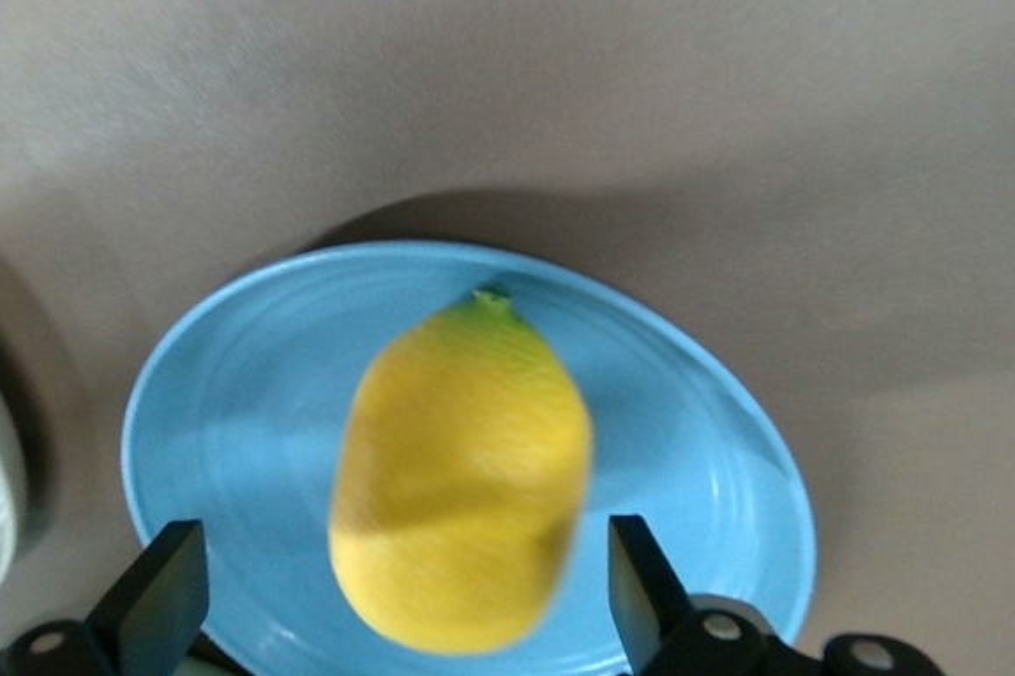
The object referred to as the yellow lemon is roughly nine centimetres long.
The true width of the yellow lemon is six centimetres.
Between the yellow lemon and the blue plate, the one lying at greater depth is the blue plate.
